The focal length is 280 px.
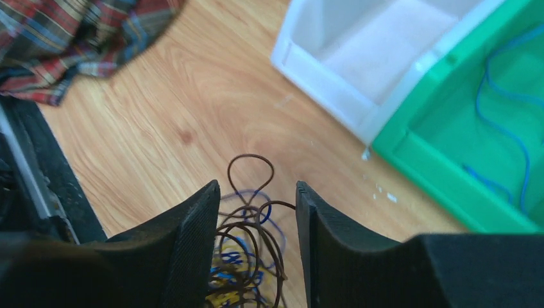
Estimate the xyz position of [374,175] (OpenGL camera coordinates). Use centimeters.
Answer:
(8.9, -1.9, -23.2)

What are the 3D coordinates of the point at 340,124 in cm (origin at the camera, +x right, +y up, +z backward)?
(6.6, 2.5, -25.4)

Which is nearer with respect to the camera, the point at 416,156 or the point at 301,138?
the point at 416,156

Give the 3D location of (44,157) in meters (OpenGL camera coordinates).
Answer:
(-0.260, -0.006, -0.315)

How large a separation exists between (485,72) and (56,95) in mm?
454

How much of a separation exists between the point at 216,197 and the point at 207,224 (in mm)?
21

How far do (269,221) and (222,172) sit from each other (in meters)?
0.063

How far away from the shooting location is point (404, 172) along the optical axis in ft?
0.654

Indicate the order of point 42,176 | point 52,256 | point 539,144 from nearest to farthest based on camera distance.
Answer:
point 52,256
point 539,144
point 42,176

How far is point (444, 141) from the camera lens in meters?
0.228

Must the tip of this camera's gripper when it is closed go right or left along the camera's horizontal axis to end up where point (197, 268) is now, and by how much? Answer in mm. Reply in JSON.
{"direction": "left", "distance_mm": 21}

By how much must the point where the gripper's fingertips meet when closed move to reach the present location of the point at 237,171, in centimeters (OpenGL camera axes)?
(-2.4, 0.2, -10.8)

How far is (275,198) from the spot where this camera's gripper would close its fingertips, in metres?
0.094

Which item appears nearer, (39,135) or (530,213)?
(530,213)

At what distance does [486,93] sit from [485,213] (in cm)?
12.2

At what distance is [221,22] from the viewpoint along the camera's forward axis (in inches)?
12.99

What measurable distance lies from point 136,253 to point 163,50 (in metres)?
0.327

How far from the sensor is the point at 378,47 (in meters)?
0.275

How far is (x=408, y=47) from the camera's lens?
269 millimetres

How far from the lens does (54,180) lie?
0.998 ft

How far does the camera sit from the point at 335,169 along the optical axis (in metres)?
0.240

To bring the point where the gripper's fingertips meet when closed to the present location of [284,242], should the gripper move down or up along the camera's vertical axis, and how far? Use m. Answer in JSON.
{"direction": "down", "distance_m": 0.054}

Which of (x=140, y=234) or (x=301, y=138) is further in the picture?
(x=301, y=138)

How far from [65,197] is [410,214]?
34.1 cm

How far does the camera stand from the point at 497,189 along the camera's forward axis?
208mm

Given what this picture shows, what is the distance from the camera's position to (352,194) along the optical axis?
23.0cm

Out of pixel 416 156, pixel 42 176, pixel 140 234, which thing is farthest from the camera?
pixel 42 176
